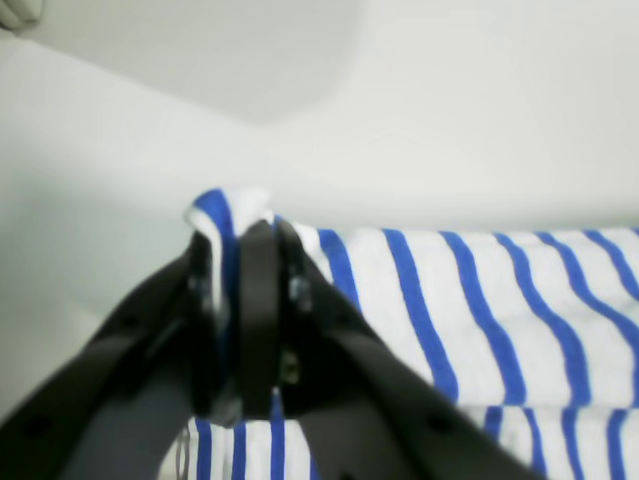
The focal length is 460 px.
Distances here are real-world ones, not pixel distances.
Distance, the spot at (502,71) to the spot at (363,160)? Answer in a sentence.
The distance separating the spot at (502,71) and the spot at (363,160) is roughly 8.4 centimeters.

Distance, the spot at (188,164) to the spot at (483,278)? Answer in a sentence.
The distance separating the spot at (188,164) and the spot at (483,278) is roughly 15.0 centimeters.

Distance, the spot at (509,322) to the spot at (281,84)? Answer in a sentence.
The distance separating the spot at (509,322) and the spot at (281,84) is roughly 15.7 centimeters.

